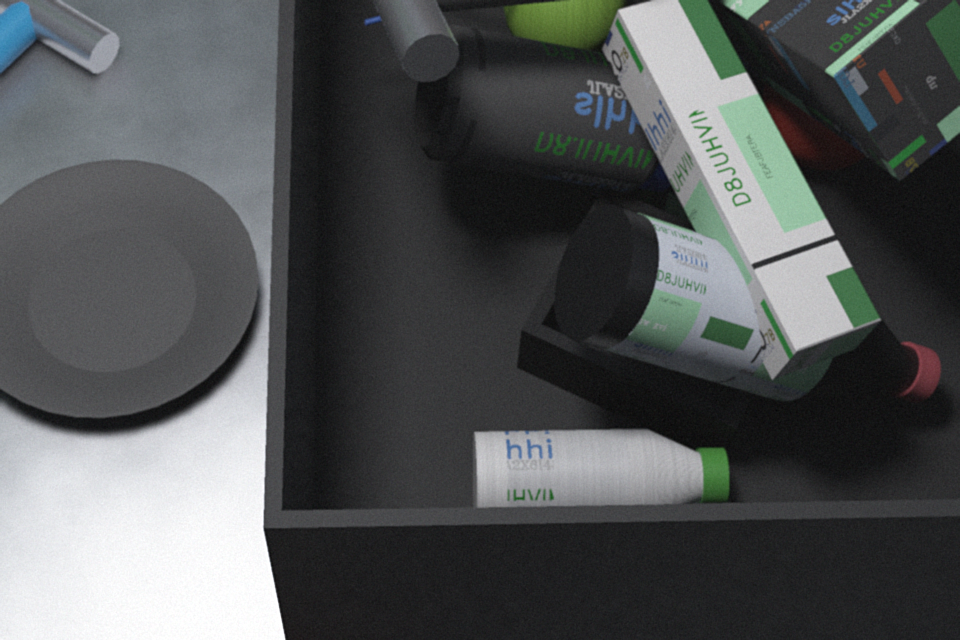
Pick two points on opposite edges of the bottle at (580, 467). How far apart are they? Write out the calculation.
Physical size ≈ 13.0 cm
Edges: (473, 469), (727, 465)
Apparent size = √((727 − 473)² + (469 − 465)²) = 254 px
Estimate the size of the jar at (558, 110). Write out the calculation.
Physical size ≈ 12.1 cm
Edges: (417, 88), (640, 124)
Apparent size = √((640 − 417)² + (124 − 88)²) = 226 px
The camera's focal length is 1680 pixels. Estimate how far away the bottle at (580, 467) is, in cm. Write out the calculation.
Depth = focal length × physical size ÷ apparent size = 1680 × 13.0 ÷ 254 = 86.0 cm
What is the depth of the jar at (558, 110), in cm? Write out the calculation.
Depth = focal length × physical size ÷ apparent size = 1680 × 12.1 ÷ 226 = 89.9 cm
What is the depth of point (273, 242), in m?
0.70
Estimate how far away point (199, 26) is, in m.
1.04
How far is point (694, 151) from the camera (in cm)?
81.3
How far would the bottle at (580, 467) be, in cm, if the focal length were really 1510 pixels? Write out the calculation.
Depth = focal length × physical size ÷ apparent size = 1510 × 13.0 ÷ 254 = 77.3 cm
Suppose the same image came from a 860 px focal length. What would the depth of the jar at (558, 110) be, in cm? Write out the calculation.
Depth = focal length × physical size ÷ apparent size = 860 × 12.1 ÷ 226 = 46.0 cm
